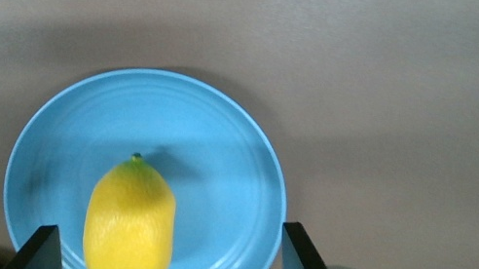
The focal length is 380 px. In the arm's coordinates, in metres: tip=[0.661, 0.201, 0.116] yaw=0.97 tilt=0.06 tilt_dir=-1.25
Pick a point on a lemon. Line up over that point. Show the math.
Lemon: at (130, 213)
Spot straight below the gripper: (186, 149)
Gap right in the image ≈ -0.030 m
Gap up in the image ≈ -0.022 m
Image right, in the arm's axes = (cos(yaw), sin(yaw)) = (cos(0.97), sin(0.97)) = (0.565, 0.825)
Image up, in the arm's axes = (-sin(yaw), cos(yaw)) = (-0.825, 0.565)
Move = gap right × image right + gap up × image up = -0.030 × (0.565, 0.825) + (-0.022) × (-0.825, 0.565) = (0.001, -0.037) m
Goal = tip + move = (0.661, 0.201) + (0.001, -0.037) = (0.662, 0.164) m
Length of the move = √(0.001² + (-0.037)²) = 0.037 m
Lined up before moving (within 0.02 m)? 0.037 ≥ 0.02, so no
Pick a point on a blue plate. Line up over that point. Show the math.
Blue plate: at (217, 162)
Spot straight below the gripper: (186, 149)
Gap right in the image ≈ 0.023 m
Gap up in the image ≈ -0.010 m
Image right, in the arm's axes = (cos(yaw), sin(yaw)) = (cos(0.97), sin(0.97)) = (0.565, 0.825)
Image up, in the arm's axes = (-sin(yaw), cos(yaw)) = (-0.825, 0.565)
Move = gap right × image right + gap up × image up = 0.023 × (0.565, 0.825) + (-0.010) × (-0.825, 0.565) = (0.021, 0.013) m
Goal = tip + move = (0.661, 0.201) + (0.021, 0.013) = (0.682, 0.214) m
Length of the move = √(0.021² + 0.013²) = 0.025 m
Lined up before moving (within 0.02 m)? 0.025 ≥ 0.02, so no
